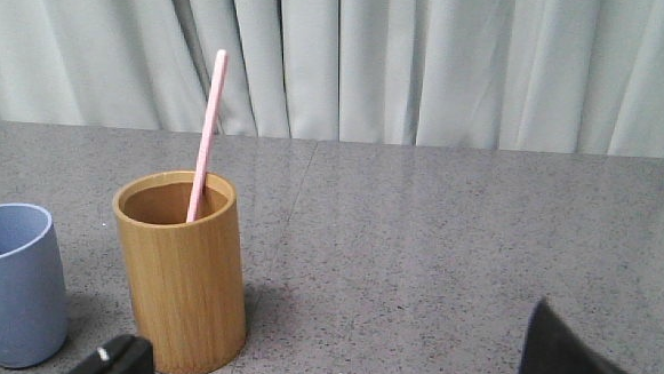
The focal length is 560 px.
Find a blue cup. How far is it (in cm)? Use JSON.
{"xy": [13, 286], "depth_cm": 37.8}
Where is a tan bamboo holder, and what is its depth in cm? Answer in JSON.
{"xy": [183, 264], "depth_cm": 36.8}
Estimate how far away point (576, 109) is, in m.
0.740
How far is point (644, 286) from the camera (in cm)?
51.5
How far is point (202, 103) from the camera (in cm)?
79.7
